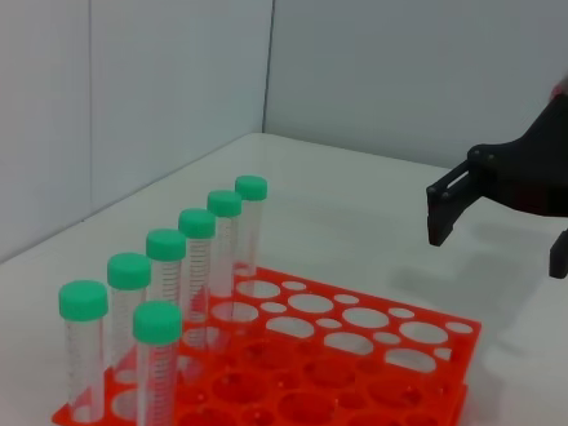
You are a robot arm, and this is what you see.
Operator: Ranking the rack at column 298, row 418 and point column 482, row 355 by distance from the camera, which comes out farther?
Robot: Point column 482, row 355.
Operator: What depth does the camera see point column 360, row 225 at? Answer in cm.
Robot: Approx. 75.9 cm.
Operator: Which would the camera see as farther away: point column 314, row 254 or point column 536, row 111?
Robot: Point column 536, row 111.
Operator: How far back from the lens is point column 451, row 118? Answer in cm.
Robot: Approx. 94.1 cm.
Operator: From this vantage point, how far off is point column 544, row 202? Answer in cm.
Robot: Approx. 48.4 cm.
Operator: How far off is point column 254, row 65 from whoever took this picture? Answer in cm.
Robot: Approx. 97.0 cm.
